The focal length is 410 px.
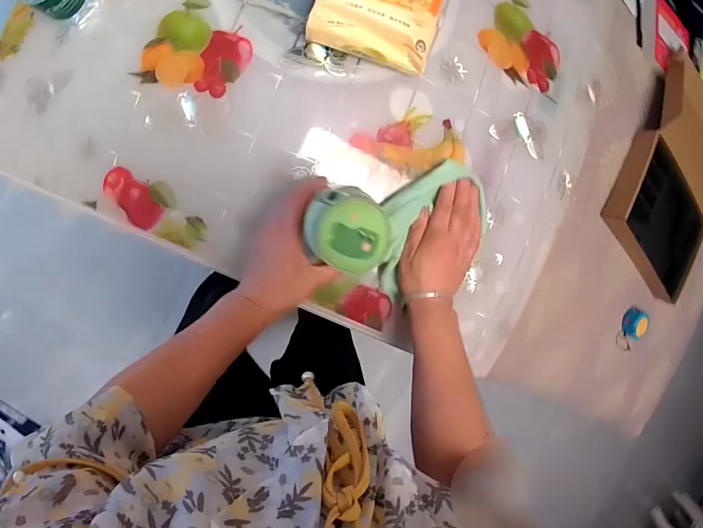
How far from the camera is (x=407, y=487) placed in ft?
0.74

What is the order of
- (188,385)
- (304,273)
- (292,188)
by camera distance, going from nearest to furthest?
(188,385)
(304,273)
(292,188)

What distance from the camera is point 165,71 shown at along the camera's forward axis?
15.64 inches

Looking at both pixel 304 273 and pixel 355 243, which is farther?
pixel 304 273

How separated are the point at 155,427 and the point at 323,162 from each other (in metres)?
0.32

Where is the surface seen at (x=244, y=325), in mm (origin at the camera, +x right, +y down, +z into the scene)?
(-94, 54, 352)

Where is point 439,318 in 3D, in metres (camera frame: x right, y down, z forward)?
(0.096, 0.058, 0.436)

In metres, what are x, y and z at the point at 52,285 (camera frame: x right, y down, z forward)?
(-0.995, 0.078, 1.119)

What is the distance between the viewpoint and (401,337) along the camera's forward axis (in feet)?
1.68

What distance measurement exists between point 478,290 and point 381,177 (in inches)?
7.68

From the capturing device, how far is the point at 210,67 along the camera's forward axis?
408 millimetres

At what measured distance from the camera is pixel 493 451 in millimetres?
358

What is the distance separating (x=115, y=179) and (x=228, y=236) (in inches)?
6.06

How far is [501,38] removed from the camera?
1.501 ft

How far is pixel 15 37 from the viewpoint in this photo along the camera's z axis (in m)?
0.34

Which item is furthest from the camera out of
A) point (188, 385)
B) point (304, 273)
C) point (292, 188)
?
point (292, 188)

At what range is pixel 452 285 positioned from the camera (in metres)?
0.46

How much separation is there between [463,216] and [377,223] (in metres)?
0.19

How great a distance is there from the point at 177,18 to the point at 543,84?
47.3 centimetres

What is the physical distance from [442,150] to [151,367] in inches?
15.42

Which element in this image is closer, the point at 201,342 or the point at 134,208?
the point at 201,342

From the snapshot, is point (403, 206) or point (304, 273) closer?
point (304, 273)

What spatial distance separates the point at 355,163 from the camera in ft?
1.51
